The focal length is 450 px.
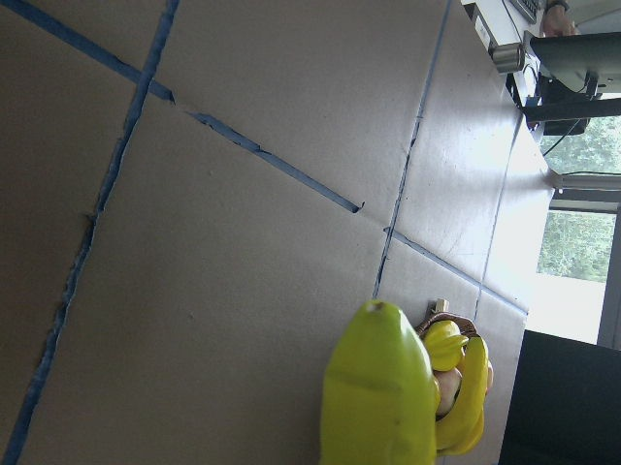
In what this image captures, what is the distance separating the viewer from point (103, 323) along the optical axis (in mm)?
334

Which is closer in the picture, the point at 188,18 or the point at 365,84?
the point at 188,18

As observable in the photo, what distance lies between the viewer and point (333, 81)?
504 mm

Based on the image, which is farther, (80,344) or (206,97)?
(206,97)

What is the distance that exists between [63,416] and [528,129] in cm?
117.4

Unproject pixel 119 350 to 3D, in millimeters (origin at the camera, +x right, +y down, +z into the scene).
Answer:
(-147, 88, 346)

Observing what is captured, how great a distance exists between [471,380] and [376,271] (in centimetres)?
22.4

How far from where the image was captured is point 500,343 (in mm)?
1067

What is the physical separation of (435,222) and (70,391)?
57.5 cm

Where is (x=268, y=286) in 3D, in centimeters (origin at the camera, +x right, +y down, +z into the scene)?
(-4.4, 5.2, 46.0)

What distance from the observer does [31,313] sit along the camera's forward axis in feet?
0.971

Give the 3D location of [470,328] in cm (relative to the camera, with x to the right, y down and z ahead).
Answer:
(27.9, 16.5, 79.2)

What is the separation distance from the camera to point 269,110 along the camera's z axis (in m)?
0.436

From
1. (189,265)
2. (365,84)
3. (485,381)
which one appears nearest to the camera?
(189,265)

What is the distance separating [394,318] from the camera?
0.133 metres

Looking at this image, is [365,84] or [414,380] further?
[365,84]

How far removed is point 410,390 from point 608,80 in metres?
1.212

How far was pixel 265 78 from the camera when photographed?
16.86 inches

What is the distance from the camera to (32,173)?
0.945 ft

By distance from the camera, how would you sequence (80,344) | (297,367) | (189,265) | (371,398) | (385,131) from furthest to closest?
(385,131), (297,367), (189,265), (80,344), (371,398)

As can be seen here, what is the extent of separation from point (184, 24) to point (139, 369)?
277 mm

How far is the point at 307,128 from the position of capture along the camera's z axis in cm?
47.9

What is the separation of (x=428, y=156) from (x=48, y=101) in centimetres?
53.6
